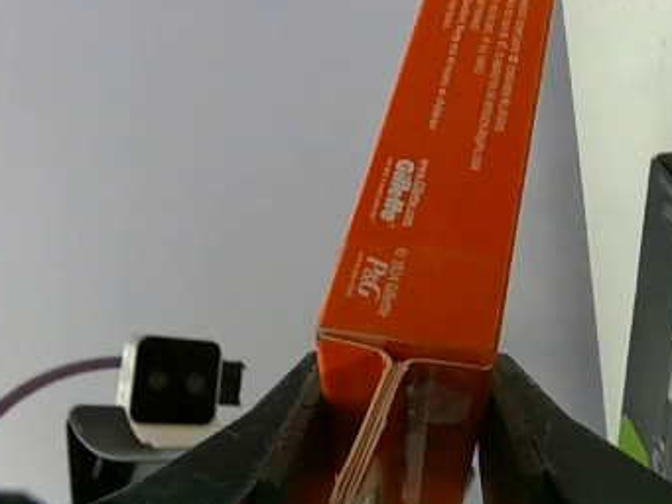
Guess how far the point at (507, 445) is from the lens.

9.6 cm

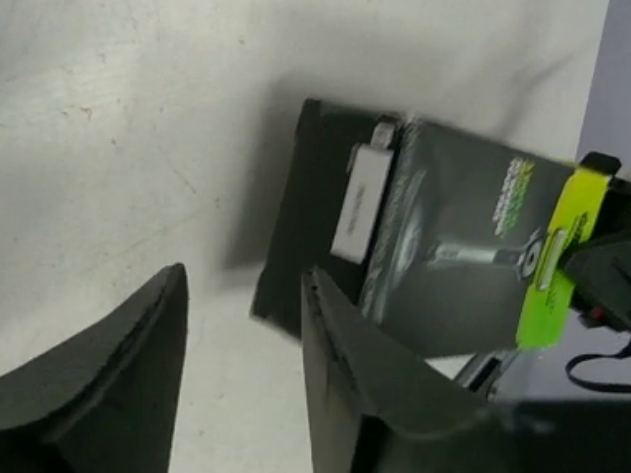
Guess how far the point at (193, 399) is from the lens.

30.5 cm

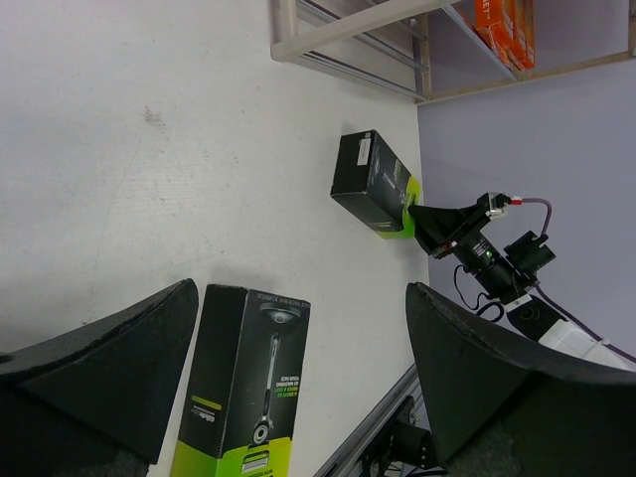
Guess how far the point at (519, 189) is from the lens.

78.3 cm

